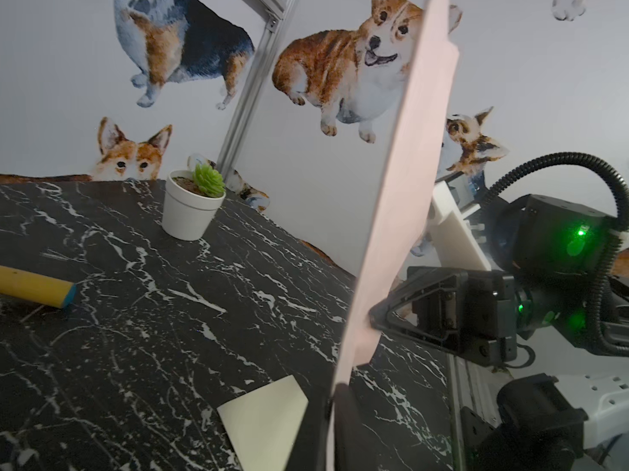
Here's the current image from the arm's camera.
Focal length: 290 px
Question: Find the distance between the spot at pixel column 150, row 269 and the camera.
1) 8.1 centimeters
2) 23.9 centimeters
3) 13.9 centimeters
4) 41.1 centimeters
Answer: 4

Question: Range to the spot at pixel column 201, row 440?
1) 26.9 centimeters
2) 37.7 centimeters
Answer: 1

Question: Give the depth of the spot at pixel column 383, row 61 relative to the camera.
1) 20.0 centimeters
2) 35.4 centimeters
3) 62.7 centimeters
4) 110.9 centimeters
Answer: 3

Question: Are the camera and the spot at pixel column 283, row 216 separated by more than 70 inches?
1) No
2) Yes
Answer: 1

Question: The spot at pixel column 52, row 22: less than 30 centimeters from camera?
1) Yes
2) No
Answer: 2

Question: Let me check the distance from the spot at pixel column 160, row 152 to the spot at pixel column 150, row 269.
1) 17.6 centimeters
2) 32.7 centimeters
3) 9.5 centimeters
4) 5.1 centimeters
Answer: 2

